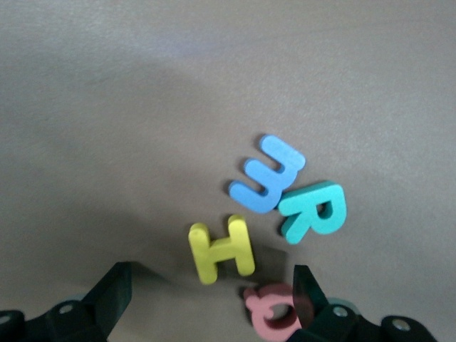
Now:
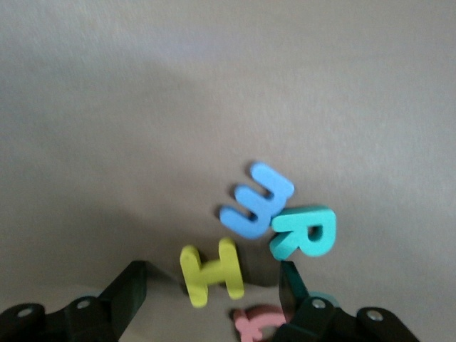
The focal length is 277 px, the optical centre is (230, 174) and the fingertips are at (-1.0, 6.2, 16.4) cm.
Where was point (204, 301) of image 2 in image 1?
[213, 278]
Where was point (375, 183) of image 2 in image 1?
[388, 156]
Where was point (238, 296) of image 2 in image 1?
[248, 271]
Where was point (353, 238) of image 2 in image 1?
[365, 213]
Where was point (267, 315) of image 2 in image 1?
[279, 294]
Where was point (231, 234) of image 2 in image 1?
[241, 210]
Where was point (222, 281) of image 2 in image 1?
[232, 258]
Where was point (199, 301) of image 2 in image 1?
[209, 277]
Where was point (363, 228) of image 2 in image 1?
[376, 203]
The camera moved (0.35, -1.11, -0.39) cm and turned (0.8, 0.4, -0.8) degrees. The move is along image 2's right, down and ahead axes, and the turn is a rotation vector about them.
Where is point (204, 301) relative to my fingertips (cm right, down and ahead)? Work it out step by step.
Same point in image 1: (213, 278)
Lens distortion: small
Without the rotation = (213, 278) rotated by (-0.8, -0.4, 0.8) degrees = (209, 282)
Parallax in y = 282 - 301 = -19 px
Pixels from centre = 282 - 174 = 108 px
Depth = (focal length * move down - pixels from centre * move ahead) / parallax = (277 * (-1.11) - 108 * (-0.39)) / (-19) = (-307.47 - (-42.12)) / (-19) = -265.35 / (-19) = 14.0 cm
Right of the camera = (x - centre x) * depth / focal length = (204 - 230) * 14.0 / 277 = -1.3 cm
Down from the camera = (y - centre y) * depth / focal length = (301 - 174) * 14.0 / 277 = 6.4 cm
Offset = (right, down, depth) - fingertips = (-1.3, 6.4, 14.0) - (-1.0, 6.2, 16.4) = (-0.3, 0.2, -2.4) cm
If I closed now, would that point be between the fingertips? maybe
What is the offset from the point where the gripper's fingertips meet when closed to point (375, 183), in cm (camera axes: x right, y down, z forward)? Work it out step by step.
Same point in image 1: (388, 156)
Lens distortion: small
Without the rotation = (388, 156) rotated by (-0.8, -0.4, 0.8) degrees = (386, 162)
Parallax in y = 162 - 183 = -21 px
Pixels from centre = 162 - 174 = -12 px
Depth = (focal length * move down - pixels from centre * move ahead) / parallax = (277 * (-1.11) - (-12) * (-0.39)) / (-21) = (-307.47 - 4.68) / (-21) = -312.15 / (-21) = 14.9 cm
Right of the camera = (x - centre x) * depth / focal length = (375 - 230) * 14.9 / 277 = 7.8 cm
Down from the camera = (y - centre y) * depth / focal length = (183 - 174) * 14.9 / 277 = 0.5 cm
Offset = (right, down, depth) - fingertips = (7.8, 0.5, 14.9) - (-1.0, 6.2, 16.4) = (8.8, -5.7, -1.5) cm
If I closed now, would that point be between the fingertips? no
